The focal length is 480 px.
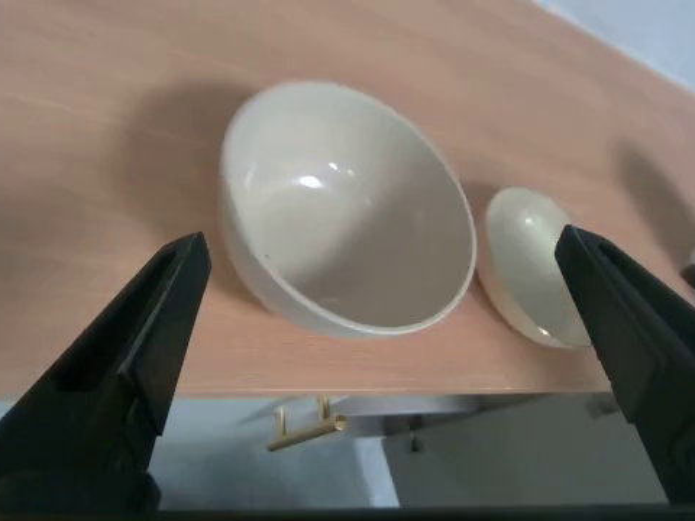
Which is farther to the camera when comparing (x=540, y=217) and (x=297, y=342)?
(x=540, y=217)

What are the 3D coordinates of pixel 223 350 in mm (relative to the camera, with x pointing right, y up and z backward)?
(-66, -48, -250)

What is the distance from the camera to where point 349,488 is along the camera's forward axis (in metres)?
1.06

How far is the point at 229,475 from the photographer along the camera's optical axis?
0.95m

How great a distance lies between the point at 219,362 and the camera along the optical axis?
24.7 cm

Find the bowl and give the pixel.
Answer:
(322, 172)

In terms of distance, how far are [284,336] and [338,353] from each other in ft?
0.11

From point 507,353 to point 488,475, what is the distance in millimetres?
538

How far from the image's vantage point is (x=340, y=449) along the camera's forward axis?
109.5cm

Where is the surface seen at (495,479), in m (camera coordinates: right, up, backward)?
(0.244, -0.361, -0.768)

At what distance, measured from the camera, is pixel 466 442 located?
82.0cm

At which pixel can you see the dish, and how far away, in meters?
[535, 268], 0.412 meters

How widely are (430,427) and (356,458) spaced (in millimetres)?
288

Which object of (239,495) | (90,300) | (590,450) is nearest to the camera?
(90,300)

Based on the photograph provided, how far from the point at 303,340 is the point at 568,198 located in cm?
36.8

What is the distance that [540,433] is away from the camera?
69.7cm

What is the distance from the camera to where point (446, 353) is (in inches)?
12.47

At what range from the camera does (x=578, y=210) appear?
50.1cm

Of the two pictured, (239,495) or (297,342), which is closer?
(297,342)
